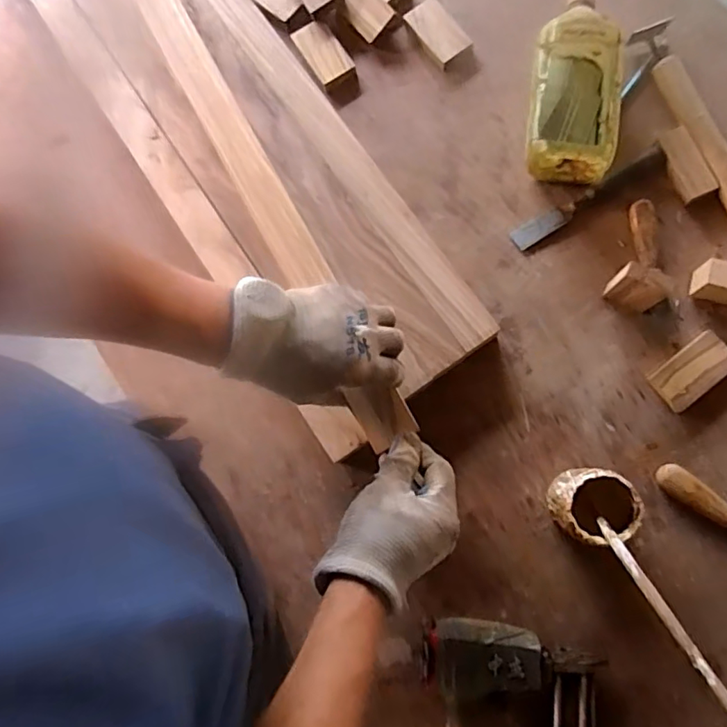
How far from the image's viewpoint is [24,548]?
223 millimetres

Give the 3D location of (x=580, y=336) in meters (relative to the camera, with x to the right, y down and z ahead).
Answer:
(0.234, -0.030, 0.583)

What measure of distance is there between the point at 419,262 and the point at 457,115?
0.21 m

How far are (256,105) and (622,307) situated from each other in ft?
1.53

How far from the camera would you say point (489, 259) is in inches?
24.06

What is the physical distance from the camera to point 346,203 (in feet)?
1.96

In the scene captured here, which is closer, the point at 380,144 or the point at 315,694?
the point at 315,694

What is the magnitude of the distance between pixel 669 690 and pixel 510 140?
58.8 centimetres

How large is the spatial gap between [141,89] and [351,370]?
45.6 centimetres

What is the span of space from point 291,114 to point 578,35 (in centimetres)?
31.8

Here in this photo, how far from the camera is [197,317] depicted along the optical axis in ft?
1.33

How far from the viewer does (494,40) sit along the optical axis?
66.2cm

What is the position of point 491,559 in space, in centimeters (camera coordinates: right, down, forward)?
(13.1, 19.9, 56.6)

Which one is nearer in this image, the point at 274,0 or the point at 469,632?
the point at 469,632

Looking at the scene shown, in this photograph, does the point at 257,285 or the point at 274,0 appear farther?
the point at 274,0

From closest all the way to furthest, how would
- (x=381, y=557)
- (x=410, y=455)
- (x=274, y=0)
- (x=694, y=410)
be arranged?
1. (x=381, y=557)
2. (x=410, y=455)
3. (x=694, y=410)
4. (x=274, y=0)

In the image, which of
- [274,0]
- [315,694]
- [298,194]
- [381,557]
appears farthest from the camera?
[274,0]

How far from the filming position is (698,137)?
560mm

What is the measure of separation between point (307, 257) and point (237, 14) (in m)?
0.33

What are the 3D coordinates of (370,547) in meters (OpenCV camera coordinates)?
(0.006, 0.136, 0.416)

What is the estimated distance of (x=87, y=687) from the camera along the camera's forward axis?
21.7 cm

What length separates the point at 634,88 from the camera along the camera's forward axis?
60.7 cm

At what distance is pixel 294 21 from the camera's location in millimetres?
670
